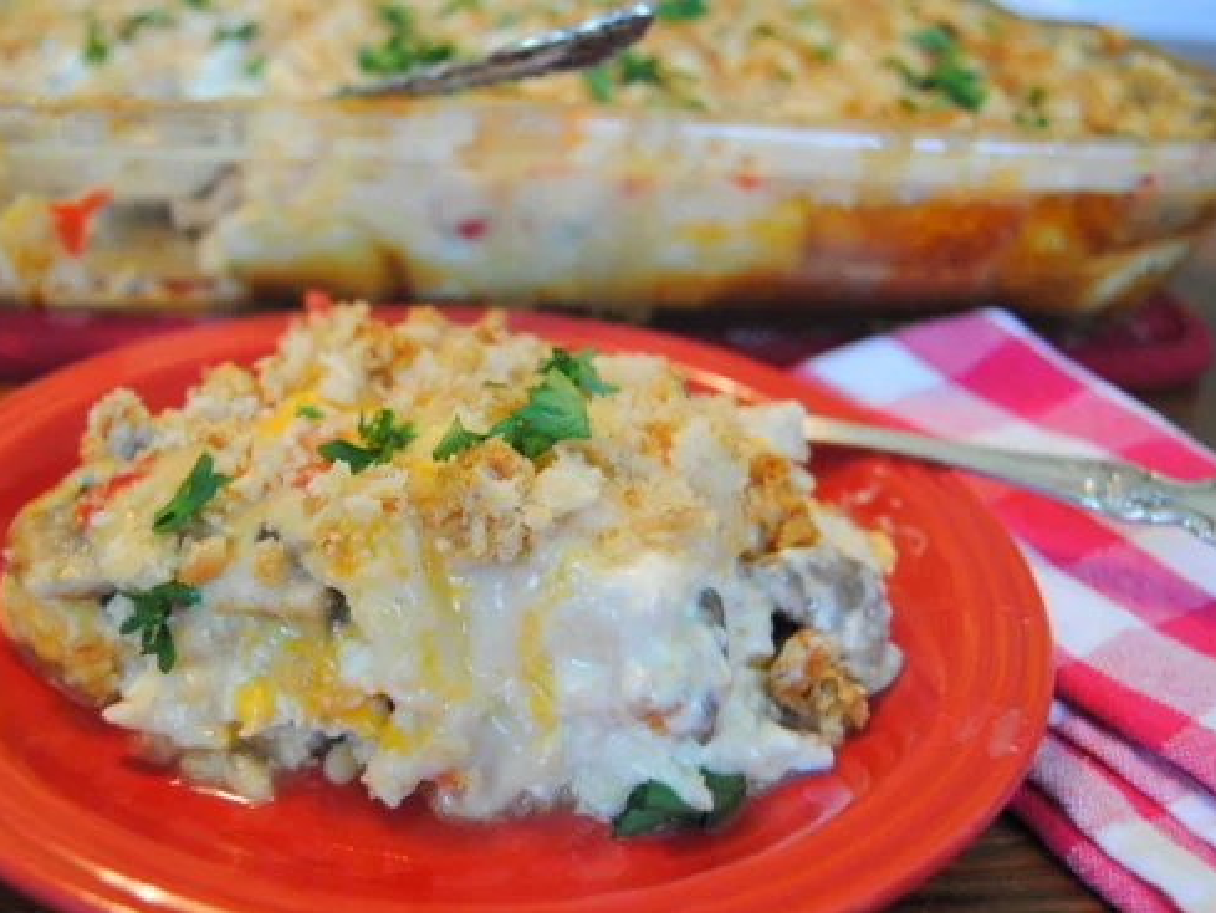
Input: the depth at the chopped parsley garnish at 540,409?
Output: 35.2 cm
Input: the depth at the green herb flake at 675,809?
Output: 33.5 cm
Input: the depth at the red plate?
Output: 33.6 cm
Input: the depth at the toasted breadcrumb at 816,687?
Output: 35.4 cm
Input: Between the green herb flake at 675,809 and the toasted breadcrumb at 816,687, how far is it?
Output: 3.8 cm
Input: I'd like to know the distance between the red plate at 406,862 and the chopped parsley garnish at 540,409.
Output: 8.3 cm
